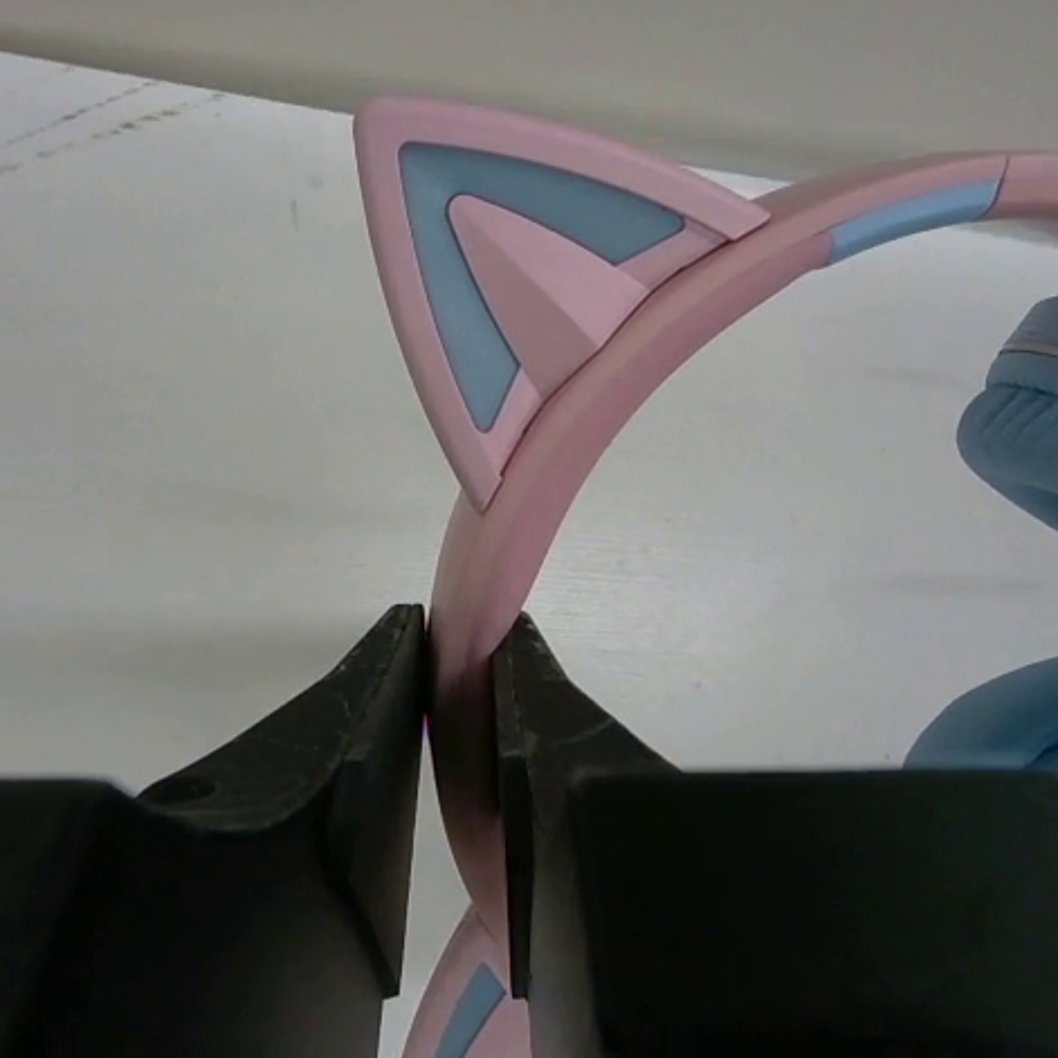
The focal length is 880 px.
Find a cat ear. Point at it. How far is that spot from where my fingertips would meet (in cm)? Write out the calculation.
Where the fingertips would meet: pixel (474, 627), depth ≈ 14.9 cm
Cat ear: pixel (520, 232), depth ≈ 11.7 cm
Ahead = object depth - fingertip depth = 11.7 - 14.9 = -3.2 cm
Right of the fingertips ≈ 0.7 cm
Down from the fingertips ≈ -5.6 cm
Distance = √(ahead² + right² + down²) = √((-3.2)² + 0.7² + (-5.6)²) = 6.5 cm
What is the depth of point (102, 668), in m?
0.412
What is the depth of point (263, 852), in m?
0.043
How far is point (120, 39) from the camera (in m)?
0.458
